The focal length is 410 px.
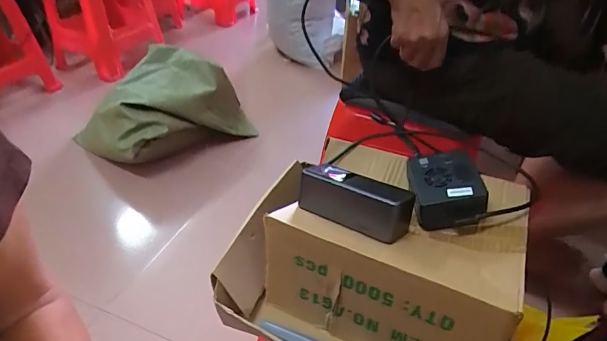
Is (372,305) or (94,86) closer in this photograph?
(372,305)

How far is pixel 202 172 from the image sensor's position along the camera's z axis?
4.344 ft

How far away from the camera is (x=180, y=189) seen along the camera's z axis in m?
1.319

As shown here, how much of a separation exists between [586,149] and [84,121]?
1695 mm

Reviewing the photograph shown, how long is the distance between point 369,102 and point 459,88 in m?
0.137

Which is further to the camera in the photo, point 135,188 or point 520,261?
point 135,188

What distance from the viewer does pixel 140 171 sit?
4.050 feet

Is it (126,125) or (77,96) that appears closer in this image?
(126,125)

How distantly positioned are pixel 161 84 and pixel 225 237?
500mm

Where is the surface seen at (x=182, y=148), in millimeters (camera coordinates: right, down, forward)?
(-384, -71, 1317)

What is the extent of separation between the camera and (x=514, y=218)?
0.462 m

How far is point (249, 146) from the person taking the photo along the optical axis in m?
1.348

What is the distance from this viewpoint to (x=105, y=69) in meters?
1.617

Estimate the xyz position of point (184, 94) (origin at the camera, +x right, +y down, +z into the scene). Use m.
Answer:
(-0.364, -0.234, 1.269)

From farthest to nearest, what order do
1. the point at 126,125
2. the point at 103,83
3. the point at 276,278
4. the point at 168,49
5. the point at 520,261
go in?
the point at 103,83, the point at 168,49, the point at 126,125, the point at 276,278, the point at 520,261

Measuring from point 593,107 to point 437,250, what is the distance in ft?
1.109

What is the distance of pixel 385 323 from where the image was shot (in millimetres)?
451

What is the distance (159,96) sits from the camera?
118.0 centimetres

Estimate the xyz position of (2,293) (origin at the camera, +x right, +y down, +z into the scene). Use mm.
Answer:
(-199, 81, 273)

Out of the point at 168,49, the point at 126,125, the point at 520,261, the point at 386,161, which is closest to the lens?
the point at 520,261

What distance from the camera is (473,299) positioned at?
37.7cm

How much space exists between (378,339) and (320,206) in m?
0.164

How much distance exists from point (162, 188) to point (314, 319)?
3.078 ft
